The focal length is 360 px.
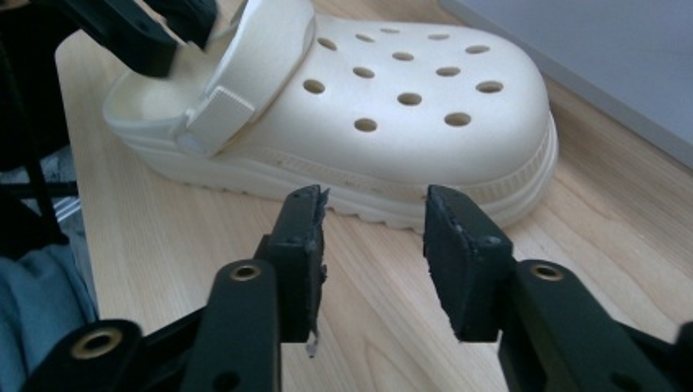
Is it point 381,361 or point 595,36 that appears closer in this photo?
point 381,361

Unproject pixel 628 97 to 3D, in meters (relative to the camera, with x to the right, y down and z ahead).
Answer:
(0.149, -0.052, 0.185)

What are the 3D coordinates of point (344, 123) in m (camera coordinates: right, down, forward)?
(0.000, -0.032, 0.152)

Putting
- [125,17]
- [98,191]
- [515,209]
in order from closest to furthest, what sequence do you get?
1. [125,17]
2. [515,209]
3. [98,191]

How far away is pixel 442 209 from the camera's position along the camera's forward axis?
0.295ft

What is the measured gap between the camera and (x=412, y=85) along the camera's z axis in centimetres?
15.4

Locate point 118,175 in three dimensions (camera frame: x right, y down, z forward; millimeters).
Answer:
(-171, -16, 266)

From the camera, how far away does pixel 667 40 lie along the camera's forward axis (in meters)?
0.198

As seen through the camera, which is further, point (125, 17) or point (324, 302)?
point (324, 302)

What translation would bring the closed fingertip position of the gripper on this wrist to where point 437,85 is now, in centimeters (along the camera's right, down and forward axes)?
(3.1, -5.6, 4.0)

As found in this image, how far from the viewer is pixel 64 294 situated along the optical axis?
21.6cm

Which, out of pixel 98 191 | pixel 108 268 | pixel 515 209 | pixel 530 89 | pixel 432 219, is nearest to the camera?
pixel 432 219

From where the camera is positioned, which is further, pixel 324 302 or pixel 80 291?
pixel 80 291

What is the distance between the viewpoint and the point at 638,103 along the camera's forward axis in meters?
0.182

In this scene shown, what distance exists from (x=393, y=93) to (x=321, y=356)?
12.6cm

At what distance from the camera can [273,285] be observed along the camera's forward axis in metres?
0.065

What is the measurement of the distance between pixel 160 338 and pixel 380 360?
0.400 feet

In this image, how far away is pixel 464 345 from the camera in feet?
0.512

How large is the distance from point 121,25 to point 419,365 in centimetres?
17.9

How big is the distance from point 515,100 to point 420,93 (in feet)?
0.124

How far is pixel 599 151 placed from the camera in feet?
0.604

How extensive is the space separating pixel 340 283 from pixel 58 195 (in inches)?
56.86

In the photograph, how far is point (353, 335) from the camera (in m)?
0.170

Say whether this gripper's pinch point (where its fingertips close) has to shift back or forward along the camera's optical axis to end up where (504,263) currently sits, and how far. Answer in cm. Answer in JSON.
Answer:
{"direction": "back", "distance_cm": 3.9}

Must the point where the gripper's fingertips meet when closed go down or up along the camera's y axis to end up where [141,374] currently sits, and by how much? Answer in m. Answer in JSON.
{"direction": "down", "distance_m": 0.020}

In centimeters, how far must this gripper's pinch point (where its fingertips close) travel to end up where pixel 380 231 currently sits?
8.1

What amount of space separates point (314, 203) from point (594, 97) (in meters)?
0.187
